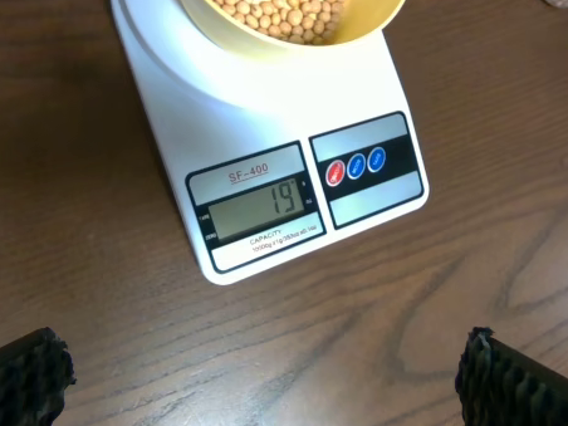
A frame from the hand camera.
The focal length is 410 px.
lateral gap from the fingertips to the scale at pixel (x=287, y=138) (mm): right 11
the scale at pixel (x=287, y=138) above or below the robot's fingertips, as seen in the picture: above
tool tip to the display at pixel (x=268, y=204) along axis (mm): 132
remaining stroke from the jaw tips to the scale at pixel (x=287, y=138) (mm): 151
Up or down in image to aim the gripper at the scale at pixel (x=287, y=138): up
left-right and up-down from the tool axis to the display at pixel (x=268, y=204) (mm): right 1 / down 21
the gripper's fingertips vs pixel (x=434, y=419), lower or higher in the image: higher
